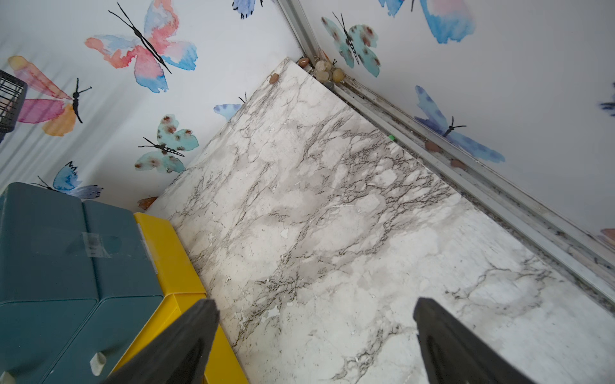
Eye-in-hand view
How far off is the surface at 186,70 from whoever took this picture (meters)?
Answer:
0.417 m.
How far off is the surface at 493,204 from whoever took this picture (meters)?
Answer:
0.263 m.
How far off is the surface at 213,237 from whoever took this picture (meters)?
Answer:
0.412 m.
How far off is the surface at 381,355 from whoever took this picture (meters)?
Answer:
0.243 m.
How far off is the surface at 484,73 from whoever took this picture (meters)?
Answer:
0.202 m.
